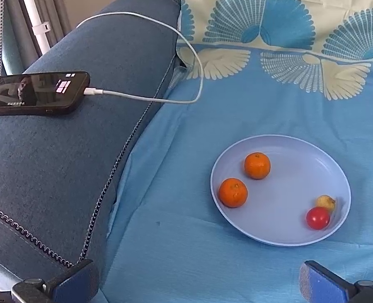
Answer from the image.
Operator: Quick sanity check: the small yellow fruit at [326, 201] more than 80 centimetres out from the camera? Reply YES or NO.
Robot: NO
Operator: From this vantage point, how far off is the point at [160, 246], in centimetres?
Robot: 36.5 centimetres
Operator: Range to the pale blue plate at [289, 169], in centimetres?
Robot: 43.6 centimetres
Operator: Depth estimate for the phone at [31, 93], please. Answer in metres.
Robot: 0.343 metres
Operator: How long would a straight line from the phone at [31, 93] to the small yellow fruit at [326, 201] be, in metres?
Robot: 0.399 metres
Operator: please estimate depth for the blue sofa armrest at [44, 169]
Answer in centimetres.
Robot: 29.8 centimetres
